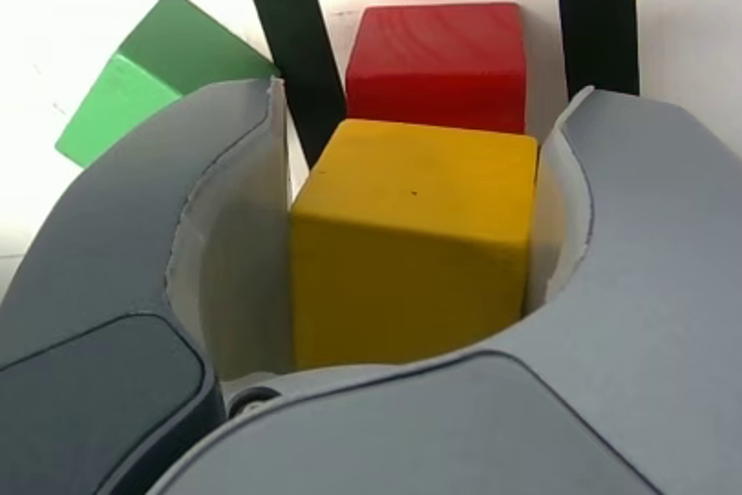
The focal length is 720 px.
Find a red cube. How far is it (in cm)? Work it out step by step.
Location: (430, 64)
Edge pixels: (348, 68), (525, 68)
Apparent size = 525 - 348 = 177 px
Actual size ≈ 3.9 cm
Depth = focal length * actual size / apparent size = 720 * 3.9 / 177 = 15.9 cm
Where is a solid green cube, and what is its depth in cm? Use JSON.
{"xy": [180, 50], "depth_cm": 18.7}
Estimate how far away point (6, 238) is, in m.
0.279
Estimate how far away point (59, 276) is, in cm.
8.1
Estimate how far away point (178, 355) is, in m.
0.070
